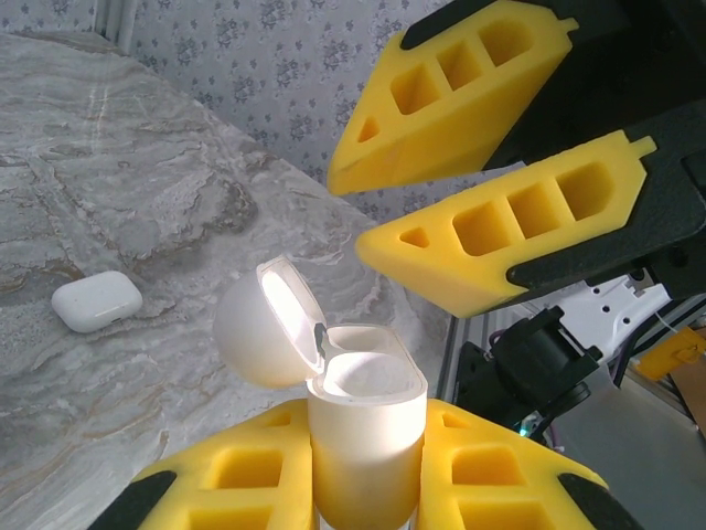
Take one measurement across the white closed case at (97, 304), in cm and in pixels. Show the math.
Real size: about 4.3 cm
Edges: (86, 277), (107, 325)
Size in pixels = sqrt((107 - 86)^2 + (325 - 277)^2) = 52 px
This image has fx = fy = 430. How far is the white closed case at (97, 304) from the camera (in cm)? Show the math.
Distance from the camera = focal length * real size / size in pixels = 430 * 4.3 / 52 = 35.6 cm
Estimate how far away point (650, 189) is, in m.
0.086
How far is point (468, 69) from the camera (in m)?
0.103
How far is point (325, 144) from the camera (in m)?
0.732
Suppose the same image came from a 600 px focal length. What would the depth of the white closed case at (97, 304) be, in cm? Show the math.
Distance from the camera = focal length * real size / size in pixels = 600 * 4.3 / 52 = 49.6 cm
